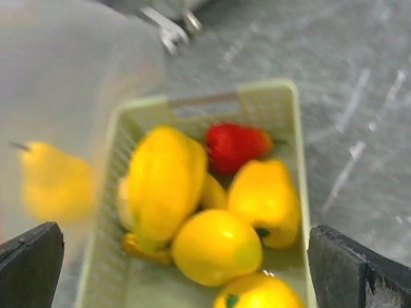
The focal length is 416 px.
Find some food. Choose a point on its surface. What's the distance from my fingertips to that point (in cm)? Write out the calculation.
Where the fingertips would meet: at (192, 229), depth ≈ 14.9 cm
Food: at (166, 180), depth ≈ 38.1 cm
Ahead = object depth - fingertip depth = 38.1 - 14.9 = 23.2 cm
Right of the fingertips ≈ -2.8 cm
Down from the fingertips ≈ -1.8 cm
Total distance = √(ahead² + right² + down²) = √(23.2² + (-2.8)² + (-1.8)²) = 23.4 cm
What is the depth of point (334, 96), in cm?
51.0
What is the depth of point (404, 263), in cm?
39.5
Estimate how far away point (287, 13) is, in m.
0.602
